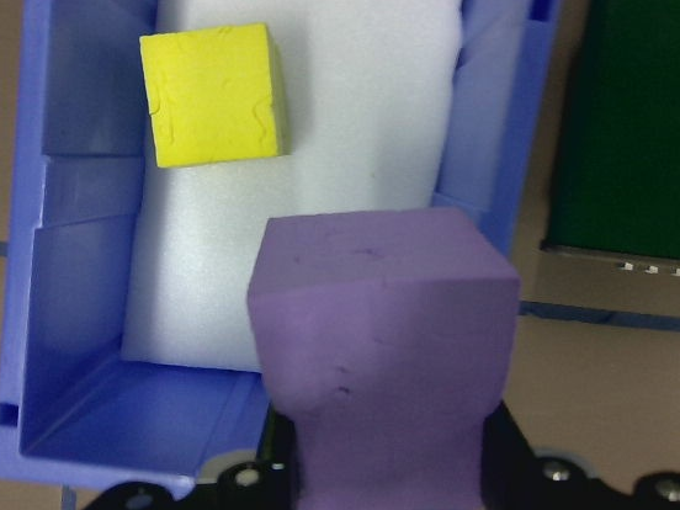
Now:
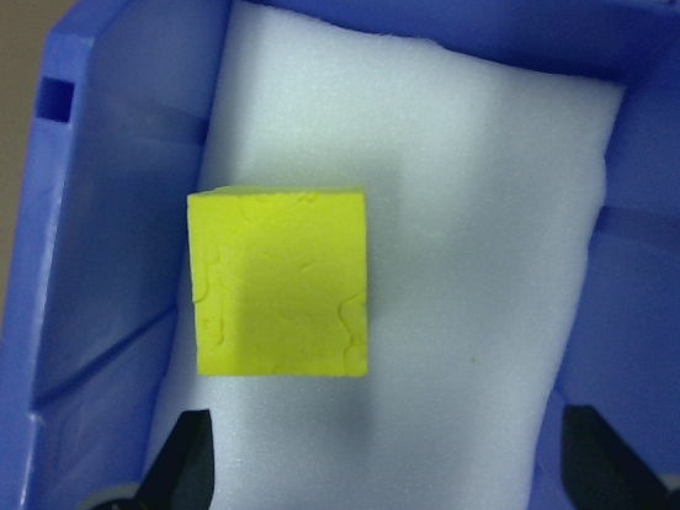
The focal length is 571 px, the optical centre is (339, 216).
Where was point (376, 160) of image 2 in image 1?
[288, 26]
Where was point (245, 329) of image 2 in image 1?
[189, 130]
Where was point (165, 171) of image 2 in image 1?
[124, 31]
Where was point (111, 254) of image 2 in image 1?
[88, 74]
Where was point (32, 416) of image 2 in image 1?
[43, 158]
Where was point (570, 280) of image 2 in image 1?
[444, 108]
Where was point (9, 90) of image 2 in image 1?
[1, 5]
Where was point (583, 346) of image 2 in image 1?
[454, 152]
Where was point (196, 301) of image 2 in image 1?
[152, 113]
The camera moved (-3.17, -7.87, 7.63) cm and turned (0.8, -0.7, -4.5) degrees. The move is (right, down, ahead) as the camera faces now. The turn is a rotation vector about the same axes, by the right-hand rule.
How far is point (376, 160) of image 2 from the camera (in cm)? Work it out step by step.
Same point in image 1: (288, 26)
Lens distortion: small
With the camera's turn undone = (288, 26) rotated by (-0.8, 0.7, 4.5) degrees = (310, 32)
Parallax in y = 32 − 160 = -128 px
Pixels from centre = 32 − 216 = -184 px
Depth = (focal length × move down − pixels from centre × move ahead) ÷ parallax = (571 × (-7.87) − (-184) × 7.63) ÷ (-128) = (-4493.77 − (-1403.92)) ÷ (-128) = -3089.85 ÷ (-128) = 24.1 cm
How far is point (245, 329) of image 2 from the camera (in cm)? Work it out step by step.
Same point in image 1: (189, 130)
Lens distortion: small
With the camera's turn undone = (189, 130) rotated by (-0.8, 0.7, 4.5) degrees = (204, 127)
Parallax in y = 127 − 329 = -202 px
Pixels from centre = 127 − 216 = -89 px
Depth = (focal length × move down − pixels from centre × move ahead) ÷ parallax = (571 × (-7.87) − (-89) × 7.63) ÷ (-202) = (-4493.77 − (-679.07)) ÷ (-202) = -3814.7 ÷ (-202) = 18.9 cm
